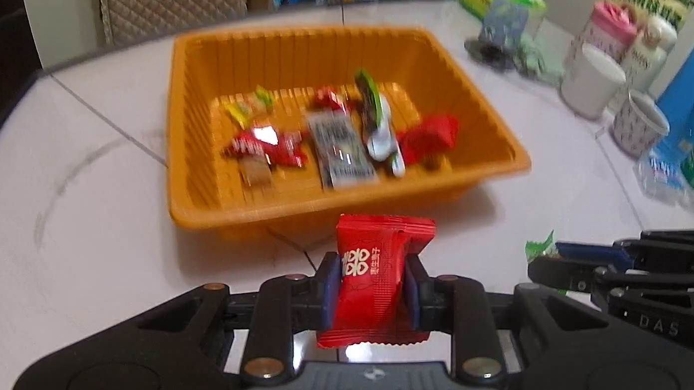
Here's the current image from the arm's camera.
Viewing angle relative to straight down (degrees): 37°
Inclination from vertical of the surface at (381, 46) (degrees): 16°
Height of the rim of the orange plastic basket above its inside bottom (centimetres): 6.5 cm
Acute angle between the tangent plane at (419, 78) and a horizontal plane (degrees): 76°
